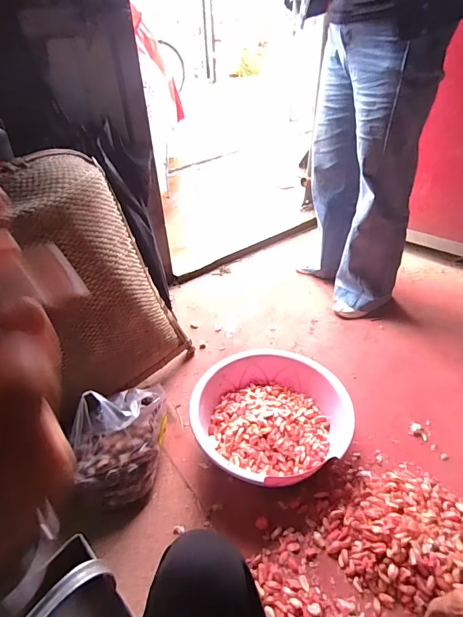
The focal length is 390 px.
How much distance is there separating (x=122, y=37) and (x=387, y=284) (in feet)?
3.429

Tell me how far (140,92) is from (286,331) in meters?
0.831

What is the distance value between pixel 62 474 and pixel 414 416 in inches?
39.81

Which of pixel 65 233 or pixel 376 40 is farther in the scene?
pixel 376 40

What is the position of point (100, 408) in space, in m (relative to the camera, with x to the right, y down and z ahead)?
(-0.278, 0.212, 0.820)

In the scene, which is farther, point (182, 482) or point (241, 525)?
point (182, 482)

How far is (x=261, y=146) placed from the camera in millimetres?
2577

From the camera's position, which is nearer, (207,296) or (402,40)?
(402,40)

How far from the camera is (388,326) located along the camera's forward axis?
127.3 centimetres

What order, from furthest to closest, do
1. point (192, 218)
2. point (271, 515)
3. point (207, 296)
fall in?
point (192, 218)
point (207, 296)
point (271, 515)

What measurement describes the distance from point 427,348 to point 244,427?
2.165 feet

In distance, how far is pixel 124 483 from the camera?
819 millimetres

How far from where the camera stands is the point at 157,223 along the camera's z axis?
130.6 cm

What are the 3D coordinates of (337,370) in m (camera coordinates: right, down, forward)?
(0.313, 0.184, 1.140)

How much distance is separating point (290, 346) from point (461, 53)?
1.037 metres

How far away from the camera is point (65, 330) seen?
0.818 meters

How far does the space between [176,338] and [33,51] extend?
79.4 cm

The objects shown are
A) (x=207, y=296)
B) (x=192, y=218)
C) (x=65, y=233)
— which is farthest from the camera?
(x=192, y=218)

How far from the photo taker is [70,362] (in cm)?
88.2

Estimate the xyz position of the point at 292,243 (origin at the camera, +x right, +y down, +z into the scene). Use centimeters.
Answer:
(26.4, -28.4, 168.4)

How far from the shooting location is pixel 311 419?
93.7 centimetres

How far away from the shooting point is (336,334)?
4.141 feet

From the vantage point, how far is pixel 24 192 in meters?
0.714
